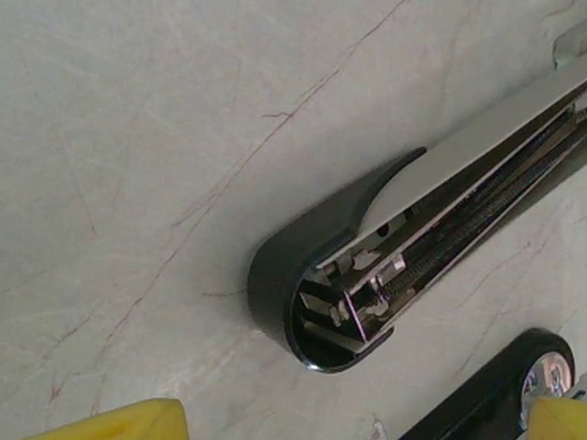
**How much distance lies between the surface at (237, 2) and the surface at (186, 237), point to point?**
Approximately 52 mm

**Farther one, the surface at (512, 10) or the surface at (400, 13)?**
The surface at (512, 10)

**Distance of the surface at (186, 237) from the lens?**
Approximately 136 mm

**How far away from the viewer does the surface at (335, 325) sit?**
Approximately 127 mm

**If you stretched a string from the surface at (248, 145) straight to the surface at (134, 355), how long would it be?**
Approximately 51 mm

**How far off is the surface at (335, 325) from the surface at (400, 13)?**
Approximately 86 mm

